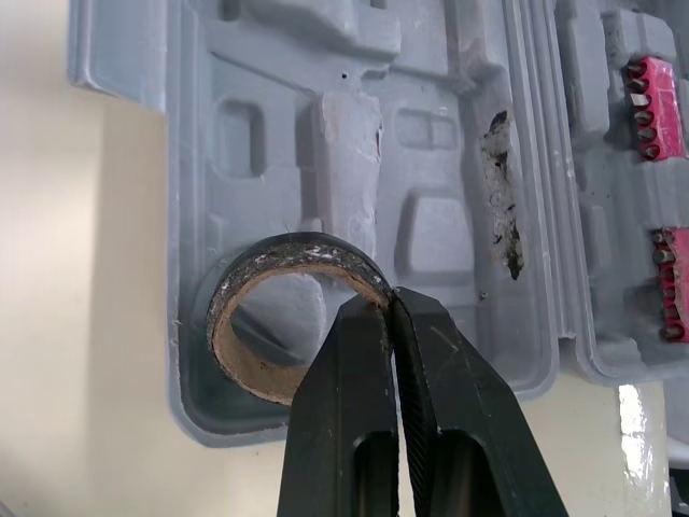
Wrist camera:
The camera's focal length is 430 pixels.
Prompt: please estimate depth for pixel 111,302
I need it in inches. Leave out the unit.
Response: 4.7

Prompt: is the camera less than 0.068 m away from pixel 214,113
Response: no

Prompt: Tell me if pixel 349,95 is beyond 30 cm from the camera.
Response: no

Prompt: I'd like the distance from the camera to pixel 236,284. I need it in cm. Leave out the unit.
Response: 9.1

